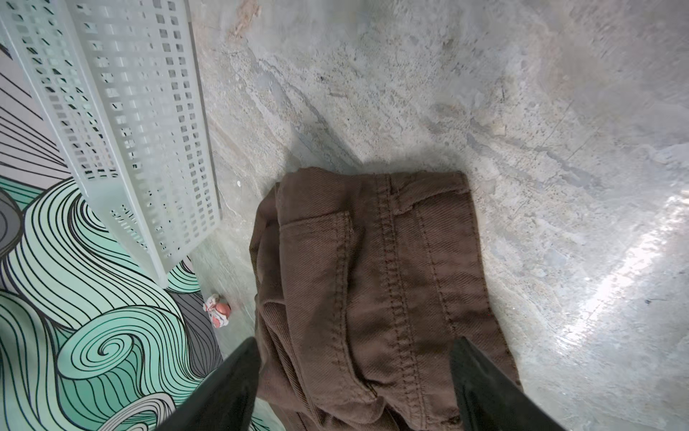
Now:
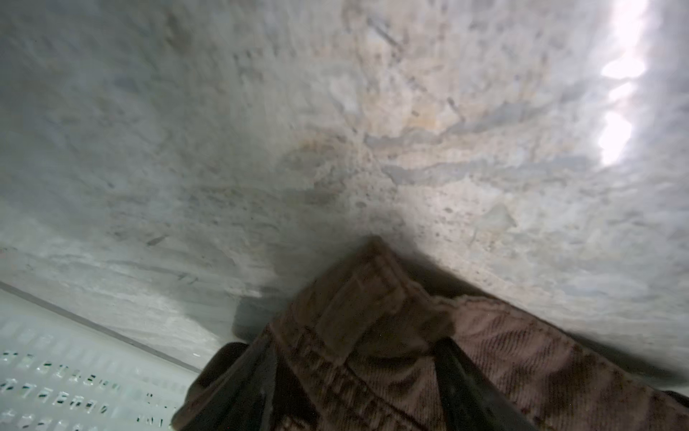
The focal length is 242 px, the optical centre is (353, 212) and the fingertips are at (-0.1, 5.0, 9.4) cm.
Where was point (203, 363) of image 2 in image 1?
[236, 194]
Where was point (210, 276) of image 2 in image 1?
[336, 132]
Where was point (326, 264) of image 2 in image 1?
[404, 166]
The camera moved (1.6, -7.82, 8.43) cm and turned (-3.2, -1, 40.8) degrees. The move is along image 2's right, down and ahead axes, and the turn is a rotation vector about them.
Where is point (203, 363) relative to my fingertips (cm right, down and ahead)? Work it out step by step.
In image 1: (236, 194)
Lens distortion: small, but non-square pixels can throw off triangulation
Depth ≈ 26.0 cm
Right of the camera ≈ -16.2 cm
Down from the camera ≈ 15.2 cm
From the fingertips = (right, down, depth) − fingertips = (-16.2, 15.2, 26.0) − (-0.1, 5.0, 9.4) = (-16.1, 10.2, 16.6) cm
Is that point where the fingertips would close? no
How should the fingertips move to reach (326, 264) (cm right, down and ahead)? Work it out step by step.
In image 1: (404, 166)
Lens distortion: small
Without the rotation = (404, 166) rotated by (3.2, 1, -40.8) degrees = (361, 129)
Disparity in y = 129 − 264 = -135 px
Pixels from centre = 129 − 212 = -83 px
Depth = (focal length × move down − pixels from centre × move ahead) / disparity = (242 × (-7.82) − (-83) × 8.43) / (-135) = (-1892.44 − (-699.69)) / (-135) = -1192.75 / (-135) = 8.8 cm
Right of the camera = (x − centre x) × depth / focal length = (326 − 353) × 8.8 / 242 = -1.0 cm
Down from the camera = (y − centre y) × depth / focal length = (264 − 212) × 8.8 / 242 = 1.9 cm
From the fingertips = (right, down, depth) − fingertips = (-1.0, 1.9, 8.8) − (-0.1, 5.0, 9.4) = (-0.9, -3.1, -0.6) cm
Is that point where the fingertips would close? no
